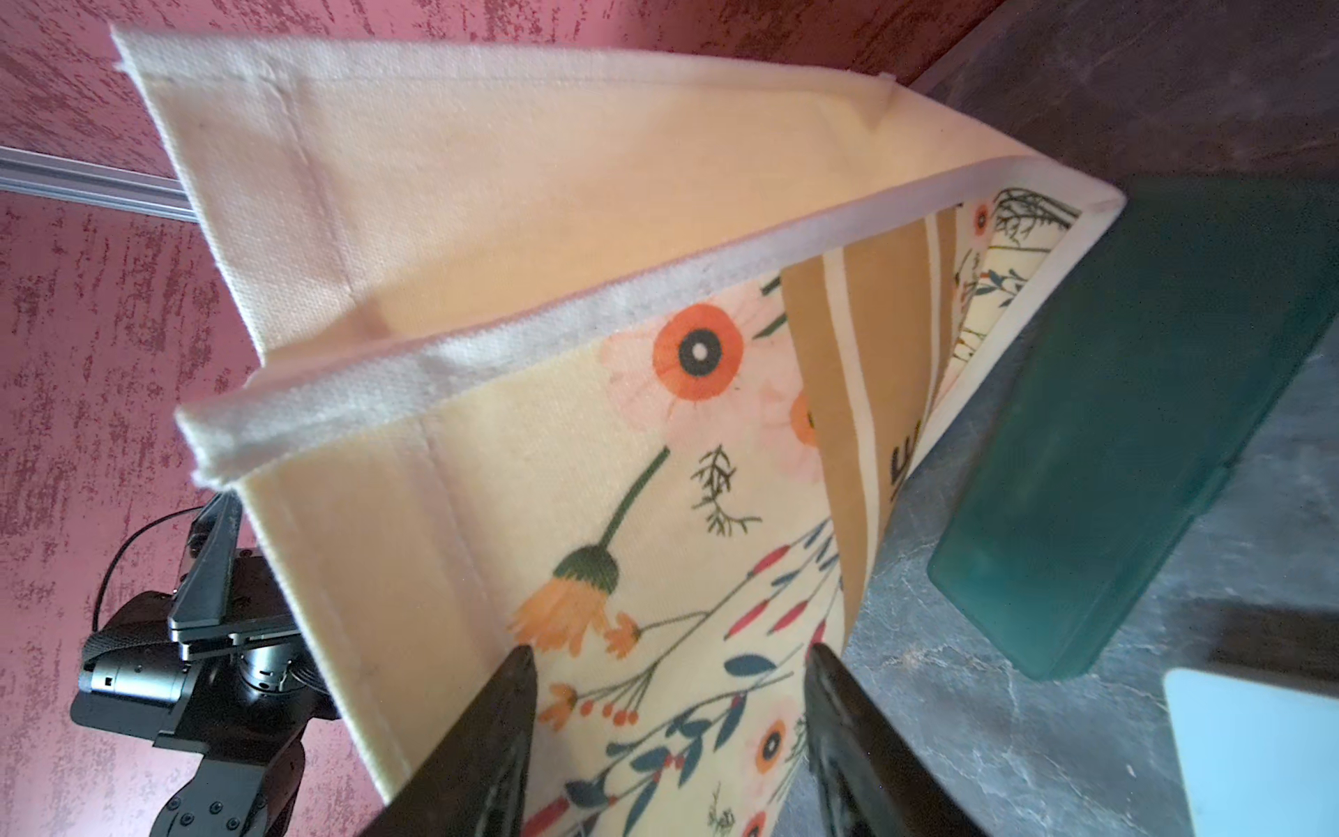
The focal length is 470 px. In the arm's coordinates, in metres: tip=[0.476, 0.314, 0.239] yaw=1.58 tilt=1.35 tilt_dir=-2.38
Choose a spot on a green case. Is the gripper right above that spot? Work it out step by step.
Green case: at (1160, 433)
Going straight down, the gripper lands at: (664, 676)
Offset right in the image ≈ 0.002 m
Offset up in the image ≈ 0.067 m
Image right, in the arm's axes = (cos(yaw), sin(yaw)) = (cos(1.58), sin(1.58)) = (-0.009, 1.000)
Image up, in the arm's axes = (-sin(yaw), cos(yaw)) = (-1.000, -0.009)
Move = offset right * image right + offset up * image up = 0.002 * (-0.009, 1.000) + 0.067 * (-1.000, -0.009) = (-0.067, 0.001) m
New position = tip + move = (0.476, 0.314) + (-0.067, 0.001) = (0.409, 0.315) m
Distance to move = sqrt((-0.067)^2 + 0.001^2) = 0.067 m
Lined up (within 0.02 m)? 0.067 >= 0.02, so no
